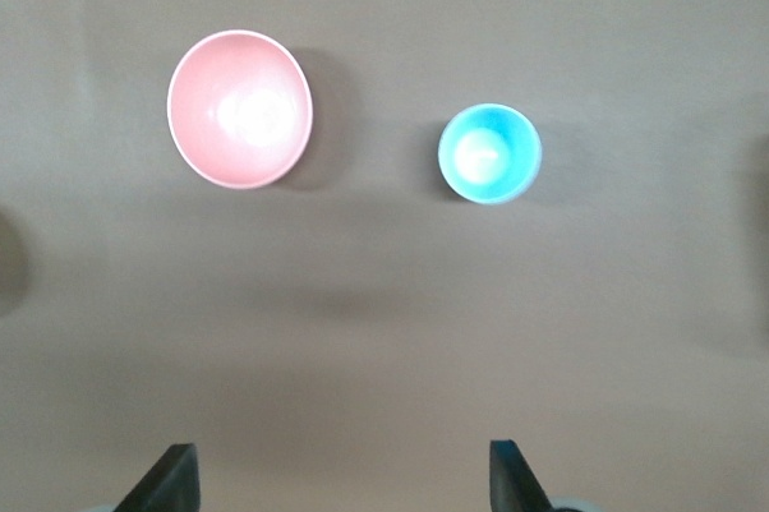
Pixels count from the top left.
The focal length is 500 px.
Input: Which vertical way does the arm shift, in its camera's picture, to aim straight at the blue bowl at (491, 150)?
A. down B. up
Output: B. up
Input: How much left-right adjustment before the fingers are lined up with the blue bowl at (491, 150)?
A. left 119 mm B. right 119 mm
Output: B. right 119 mm
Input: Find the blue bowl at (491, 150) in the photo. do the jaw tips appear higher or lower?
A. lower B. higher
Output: A. lower
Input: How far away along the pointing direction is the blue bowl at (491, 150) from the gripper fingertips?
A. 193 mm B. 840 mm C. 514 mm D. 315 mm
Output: D. 315 mm
